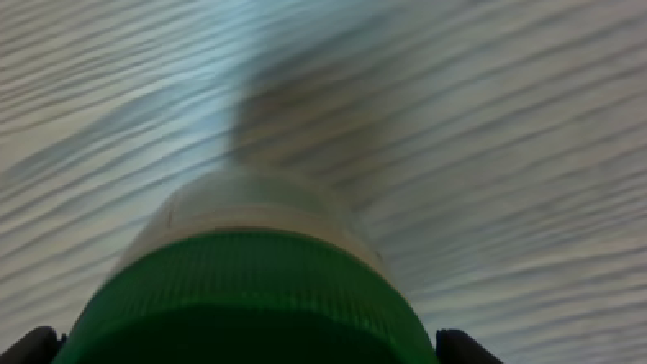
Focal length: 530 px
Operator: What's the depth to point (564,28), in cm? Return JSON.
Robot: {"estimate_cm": 21.7}
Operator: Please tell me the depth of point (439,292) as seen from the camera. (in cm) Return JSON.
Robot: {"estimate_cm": 24.4}
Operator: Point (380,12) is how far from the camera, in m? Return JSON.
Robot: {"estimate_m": 0.212}
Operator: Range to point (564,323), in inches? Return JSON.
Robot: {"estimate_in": 9.8}
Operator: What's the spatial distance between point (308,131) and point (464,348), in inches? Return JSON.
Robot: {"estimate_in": 5.8}
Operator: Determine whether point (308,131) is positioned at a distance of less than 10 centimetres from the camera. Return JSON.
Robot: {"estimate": false}
